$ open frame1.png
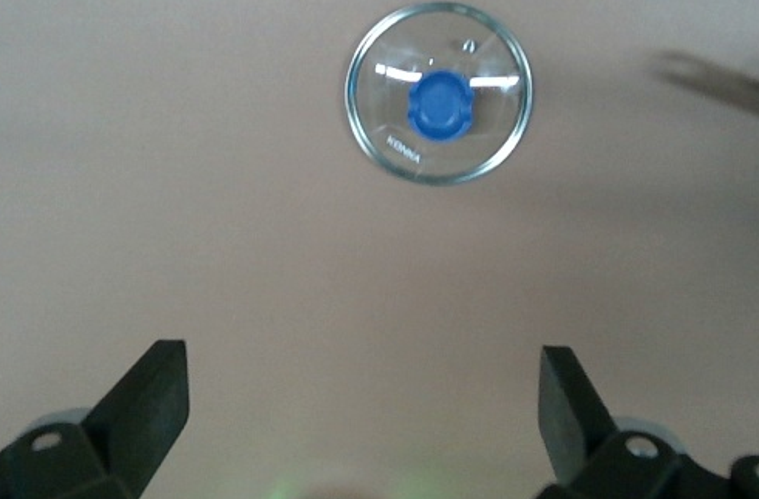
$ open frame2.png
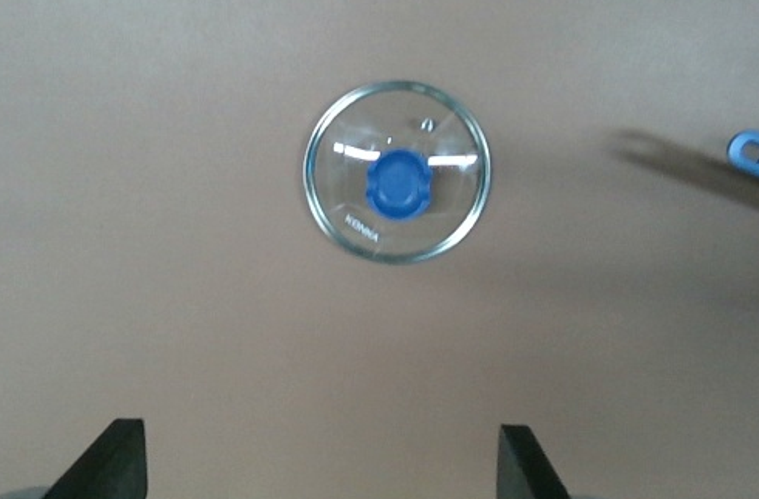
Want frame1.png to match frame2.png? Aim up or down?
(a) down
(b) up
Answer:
b
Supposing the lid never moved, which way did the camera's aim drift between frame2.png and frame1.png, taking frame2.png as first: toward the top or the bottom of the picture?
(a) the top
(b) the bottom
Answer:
b
